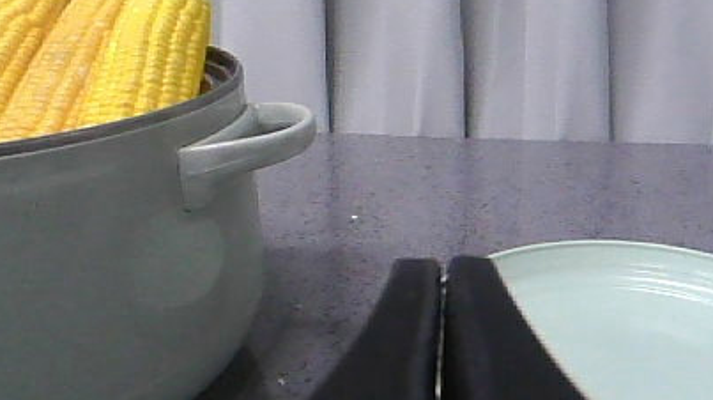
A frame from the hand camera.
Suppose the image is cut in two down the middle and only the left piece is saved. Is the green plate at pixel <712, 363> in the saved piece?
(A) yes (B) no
(B) no
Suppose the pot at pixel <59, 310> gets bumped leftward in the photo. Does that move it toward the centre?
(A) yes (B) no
(B) no
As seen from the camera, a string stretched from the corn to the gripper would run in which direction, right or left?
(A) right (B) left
(A) right
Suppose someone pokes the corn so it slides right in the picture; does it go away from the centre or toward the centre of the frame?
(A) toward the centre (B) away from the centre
(A) toward the centre
